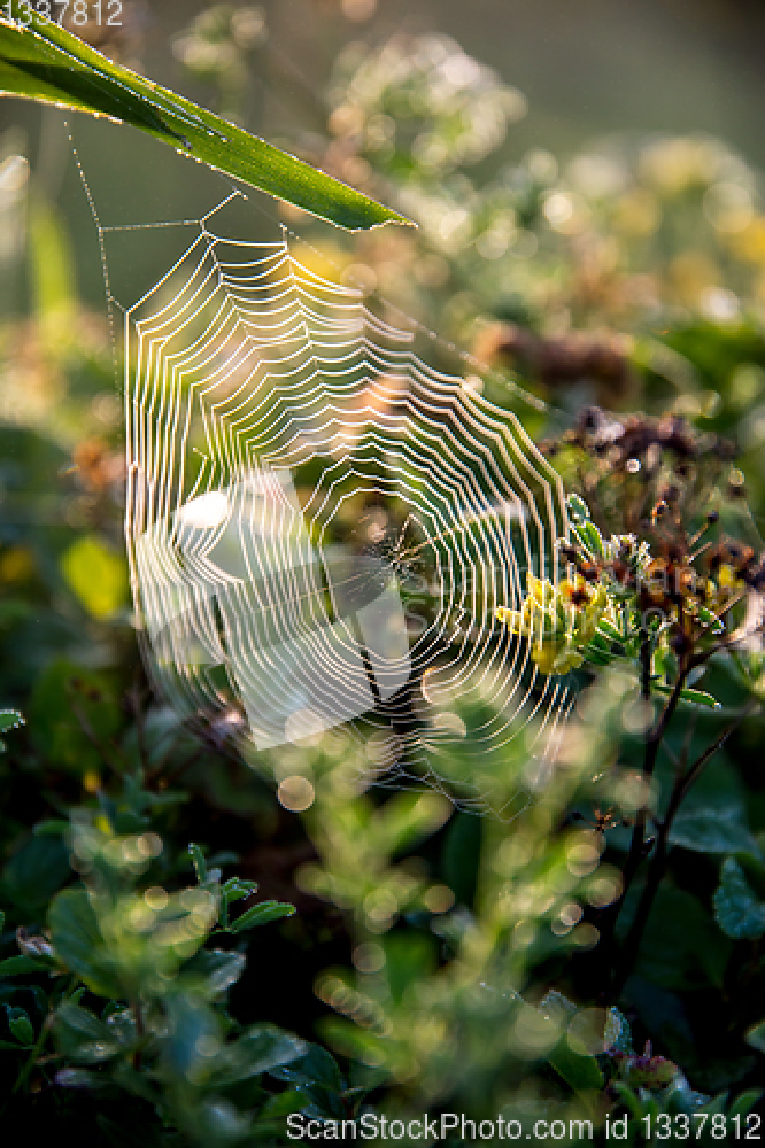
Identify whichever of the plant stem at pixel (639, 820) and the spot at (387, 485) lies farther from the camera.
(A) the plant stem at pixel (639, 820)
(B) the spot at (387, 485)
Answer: (B) the spot at (387, 485)
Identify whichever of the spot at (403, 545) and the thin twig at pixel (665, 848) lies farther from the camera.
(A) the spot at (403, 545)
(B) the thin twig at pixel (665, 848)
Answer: (A) the spot at (403, 545)
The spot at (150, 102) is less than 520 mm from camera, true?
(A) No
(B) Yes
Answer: (B) Yes
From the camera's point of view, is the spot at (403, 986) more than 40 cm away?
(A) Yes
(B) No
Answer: (B) No
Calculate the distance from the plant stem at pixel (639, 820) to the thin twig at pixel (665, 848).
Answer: 0.8 in
